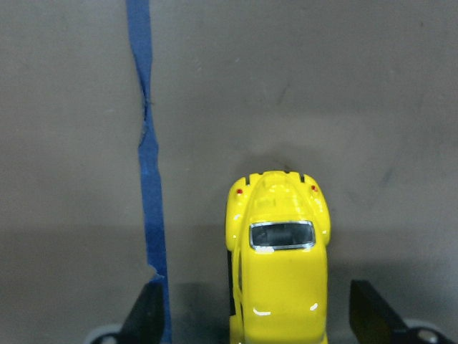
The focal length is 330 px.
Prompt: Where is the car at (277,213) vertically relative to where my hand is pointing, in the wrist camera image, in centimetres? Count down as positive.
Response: -4.3

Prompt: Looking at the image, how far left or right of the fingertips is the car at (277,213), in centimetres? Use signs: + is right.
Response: 0.8

